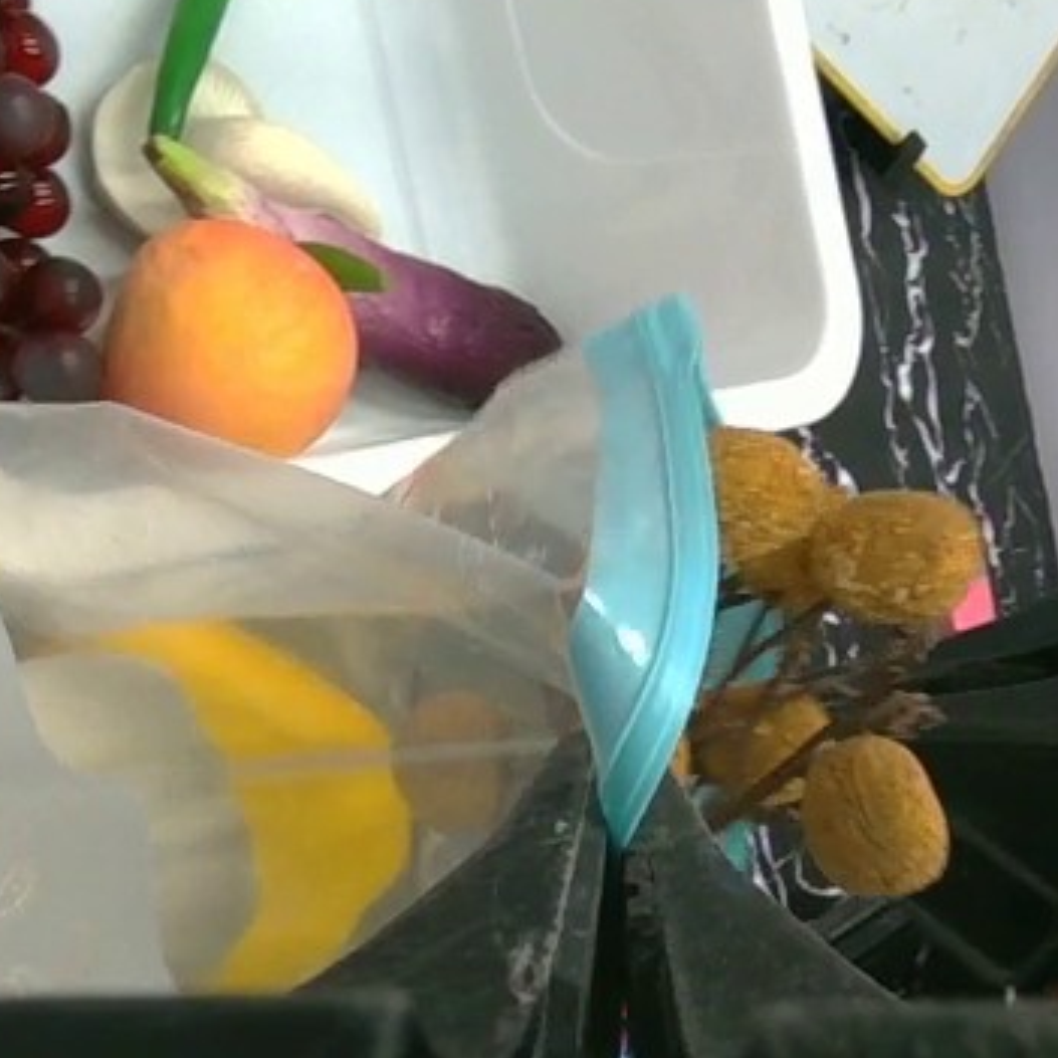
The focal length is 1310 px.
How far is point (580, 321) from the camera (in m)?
0.484
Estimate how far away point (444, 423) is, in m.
0.467
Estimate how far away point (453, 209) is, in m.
0.493
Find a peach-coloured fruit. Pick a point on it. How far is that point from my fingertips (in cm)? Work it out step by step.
Where the fingertips would meet: pixel (613, 759), depth ~ 14.9 cm
Peach-coloured fruit: pixel (233, 348), depth ~ 34.7 cm
Forward = object depth - fingertip depth = 34.7 - 14.9 = 19.8 cm
Right of the fingertips ~ -10.4 cm
Down from the fingertips ~ -8.4 cm
Distance = sqrt(forward**2 + right**2 + down**2) = sqrt(19.8**2 + (-10.4)**2 + (-8.4)**2) = 23.9 cm
